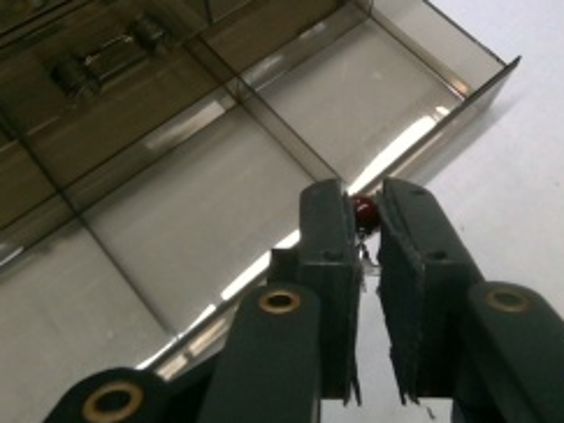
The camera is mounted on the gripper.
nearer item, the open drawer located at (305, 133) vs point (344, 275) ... point (344, 275)
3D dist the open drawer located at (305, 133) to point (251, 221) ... 0.042 m
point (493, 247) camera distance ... 0.176 m
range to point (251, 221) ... 0.180 m
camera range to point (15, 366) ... 0.161 m
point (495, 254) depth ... 0.175 m
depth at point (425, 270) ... 0.074 m
